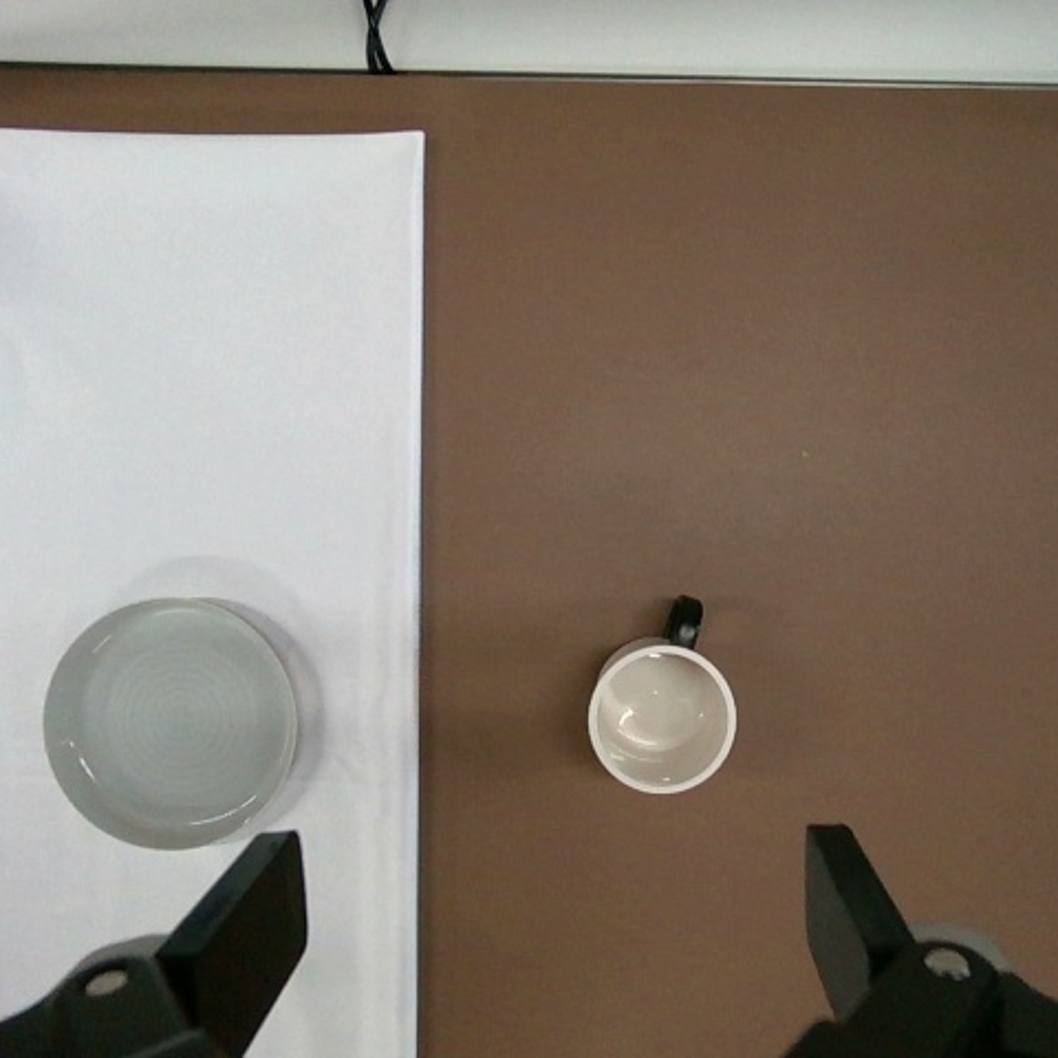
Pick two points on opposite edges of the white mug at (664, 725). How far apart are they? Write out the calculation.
Actual size ≈ 10.5 cm
Edges: (635, 641), (687, 789)
Size in pixels = √((687 − 635)² + (789 − 641)²) = 157 px
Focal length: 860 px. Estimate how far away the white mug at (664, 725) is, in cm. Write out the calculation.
Depth = focal length × actual size ÷ size in pixels = 860 × 10.5 ÷ 157 = 57.5 cm
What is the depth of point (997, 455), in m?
0.634
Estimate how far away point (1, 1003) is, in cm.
63.5
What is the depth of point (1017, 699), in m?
0.632
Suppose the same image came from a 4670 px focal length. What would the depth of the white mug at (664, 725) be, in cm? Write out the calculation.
Depth = focal length × actual size ÷ size in pixels = 4670 × 10.5 ÷ 157 = 312.3 cm
